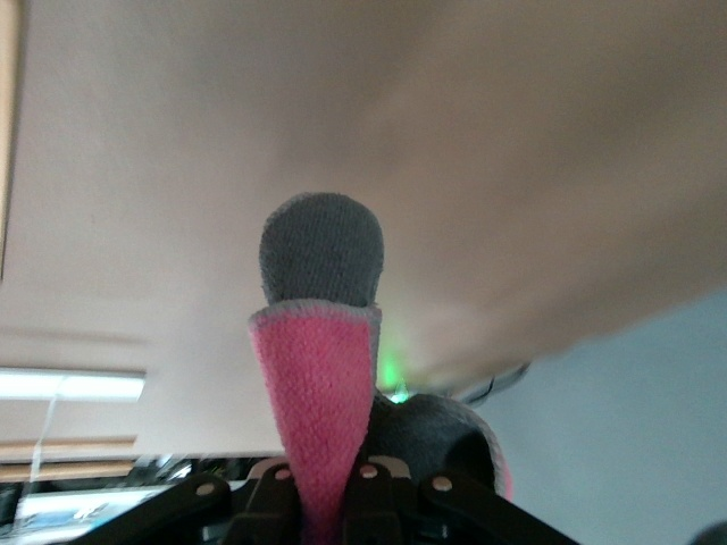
Question: From the camera, how far is the cloth located at (x=322, y=376)?
A: 5 inches
B: 42 inches
C: 10 inches
D: 20 inches
Answer: A

Question: How far back from the lens is the surface at (x=335, y=318)? No need to be exact.
Answer: 5 inches

Question: Is the surface at (x=366, y=237) nearer than 9 inches to the camera or not?
A: No
B: Yes
Answer: B

Question: What depth does the camera see the surface at (x=468, y=244) at?
A: 19 inches
B: 6 inches
C: 10 inches
D: 33 inches
Answer: A

Question: How far does the camera sit from the surface at (x=280, y=74)?
A: 11 inches
B: 19 inches
C: 32 inches
Answer: A

Question: So how far away from us is the surface at (x=203, y=422) in this picture?
A: 6 inches
B: 35 inches
C: 11 inches
D: 20 inches
Answer: B

Question: What is the distance between the camera and the surface at (x=275, y=143)?
A: 46 inches
B: 24 inches
C: 13 inches
Answer: C

Question: Does the surface at (x=78, y=24) fall at a range of less than 21 inches from the camera?
A: Yes
B: No
Answer: A

